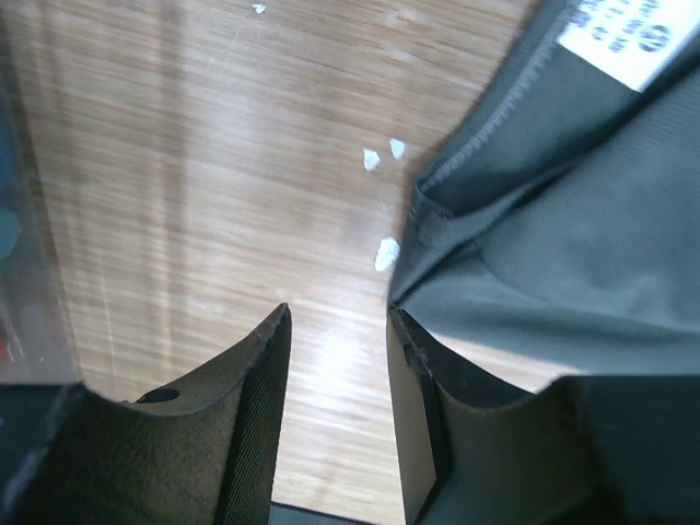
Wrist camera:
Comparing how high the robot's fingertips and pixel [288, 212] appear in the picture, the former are lower.
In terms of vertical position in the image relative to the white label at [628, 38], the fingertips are further down.
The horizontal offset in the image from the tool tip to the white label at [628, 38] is 8.5 centimetres right.
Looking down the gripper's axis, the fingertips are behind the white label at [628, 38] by 4.8 centimetres.
